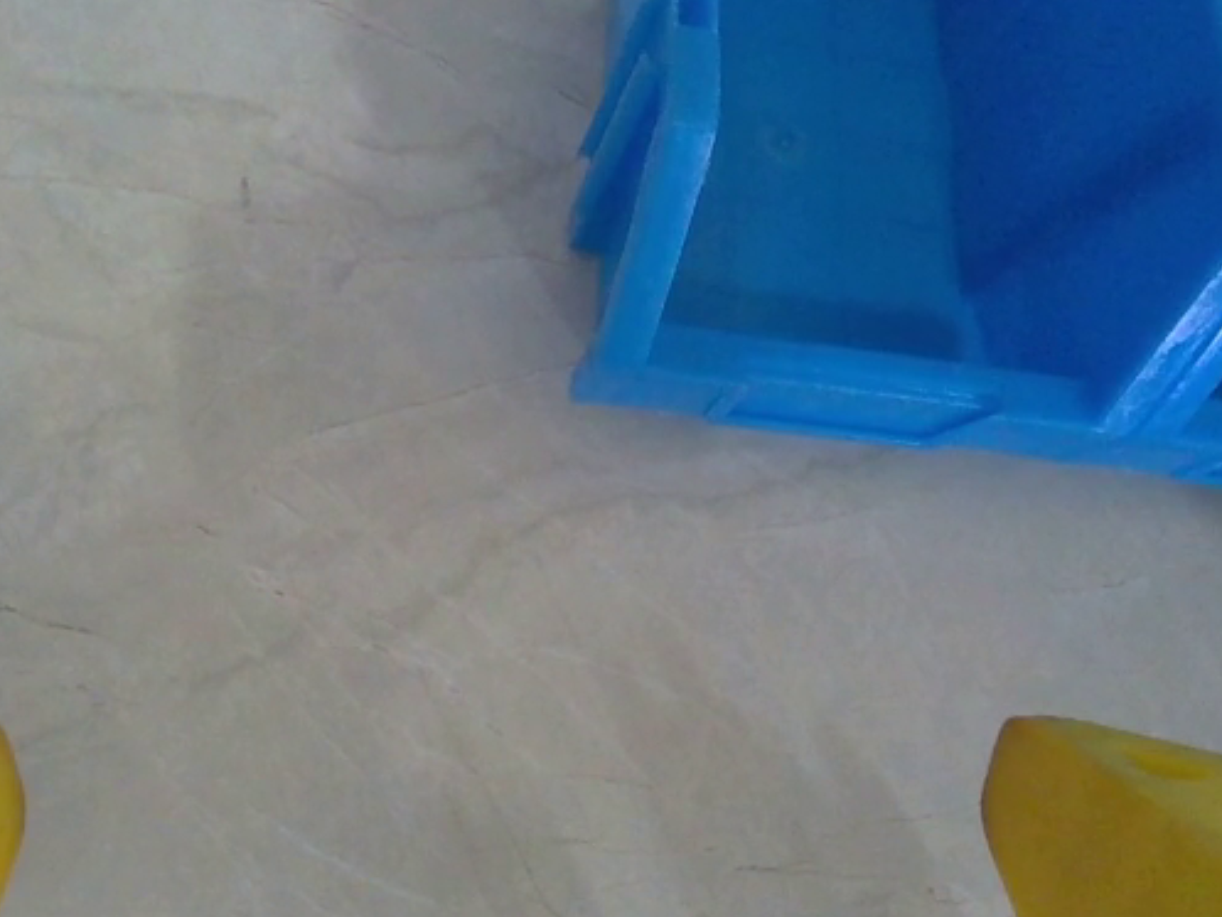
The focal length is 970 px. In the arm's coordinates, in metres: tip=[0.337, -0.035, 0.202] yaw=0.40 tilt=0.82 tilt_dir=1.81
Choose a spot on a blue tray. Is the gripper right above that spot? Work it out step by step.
Blue tray: at (940, 146)
Spot straight below the gripper: (382, 767)
Offset right in the image ≈ 0.196 m
Offset up in the image ≈ 0.210 m
Image right, in the arm's axes = (cos(yaw), sin(yaw)) = (cos(0.40), sin(0.40)) = (0.921, 0.389)
Image up, in the arm's axes = (-sin(yaw), cos(yaw)) = (-0.389, 0.921)
Move = offset right × image right + offset up × image up = 0.196 × (0.921, 0.389) + 0.210 × (-0.389, 0.921) = (0.099, 0.270) m
Goal = tip + move = (0.337, -0.035) + (0.099, 0.270) = (0.436, 0.235) m
Distance to move = √(0.099² + 0.270²) = 0.288 m
Lined up (within 0.02 m)? 0.288 ≥ 0.02, so no
